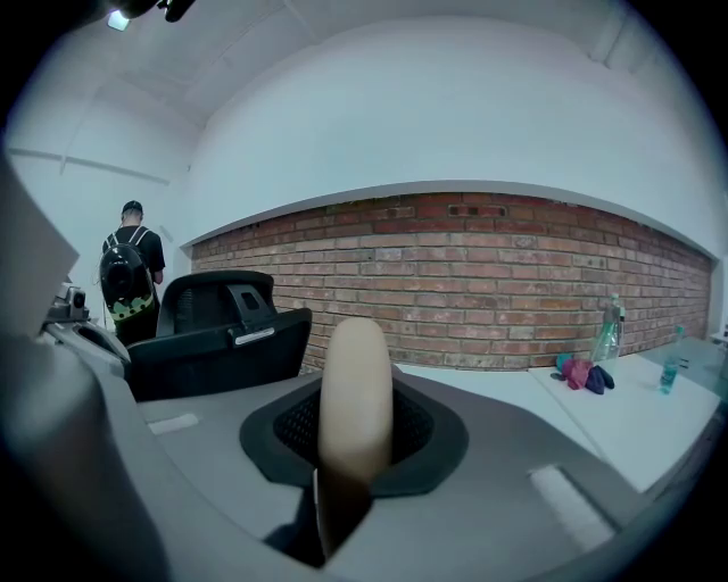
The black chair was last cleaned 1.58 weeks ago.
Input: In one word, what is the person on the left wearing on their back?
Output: Backpack
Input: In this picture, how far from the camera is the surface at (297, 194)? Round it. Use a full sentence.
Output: Seen from the camera, the surface at (297, 194) lies at a depth of 0.69 m.
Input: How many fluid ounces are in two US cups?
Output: Two US cups contain 16 US fluid ounces.
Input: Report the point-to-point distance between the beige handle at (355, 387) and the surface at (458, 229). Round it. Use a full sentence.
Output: The 3D distance between the beige handle at (355, 387) and the surface at (458, 229) comes to 0.70 m.
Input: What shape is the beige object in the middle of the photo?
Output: Long with a rounded top
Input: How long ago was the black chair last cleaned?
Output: 1.58 weeks ago
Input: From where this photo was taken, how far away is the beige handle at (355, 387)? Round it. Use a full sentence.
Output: By my estimate, the beige handle at (355, 387) is 0.07 m from the camera.
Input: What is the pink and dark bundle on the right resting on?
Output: The bundle is resting on a white table.
